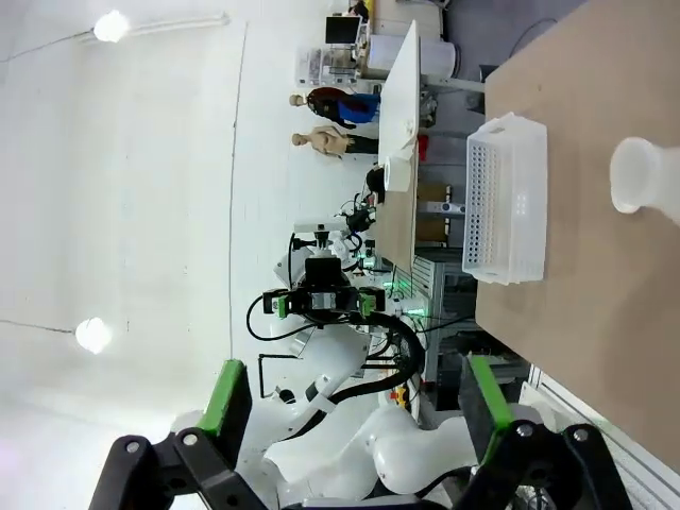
Point (497,357) is how far from the camera? Round it. Say it as you would aloud.
one hundred ninety-two centimetres

Depth to the flask at pixel (643,175), please. Round it. Say it as you would aloud.
twenty centimetres

Camera distance of point (137,304)? Round it. Say it as you would aloud.
four hundred seventy-three centimetres

Is point (446,184) nearer to the point the photo was taken from than point (539,346)?
nope

am i right that point (194,45) is further from camera than point (572,66)
yep

